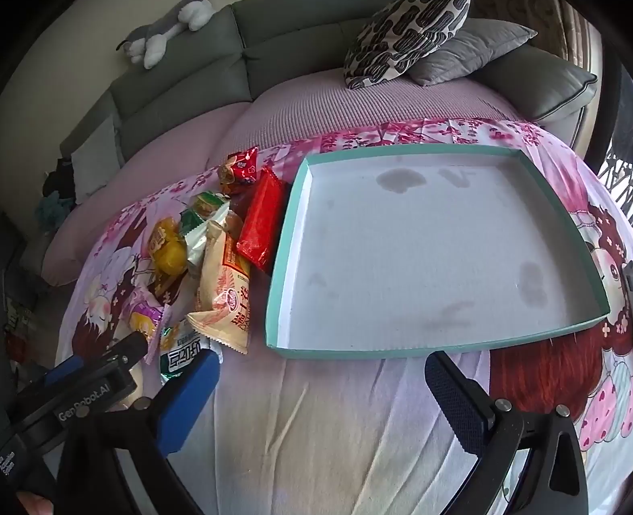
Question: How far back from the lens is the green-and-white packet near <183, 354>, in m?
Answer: The green-and-white packet near <183, 354> sits about 0.18 m away.

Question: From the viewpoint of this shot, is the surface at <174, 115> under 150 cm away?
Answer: Yes

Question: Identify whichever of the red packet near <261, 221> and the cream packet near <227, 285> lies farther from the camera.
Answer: The red packet is the farther one.

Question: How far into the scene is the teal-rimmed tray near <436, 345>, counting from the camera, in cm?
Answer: Its depth is about 16 cm.

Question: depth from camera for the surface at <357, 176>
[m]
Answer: Roughly 0.29 m from the viewpoint.

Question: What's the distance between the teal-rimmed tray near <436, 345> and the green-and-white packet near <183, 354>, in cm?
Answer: Roughly 21 cm.

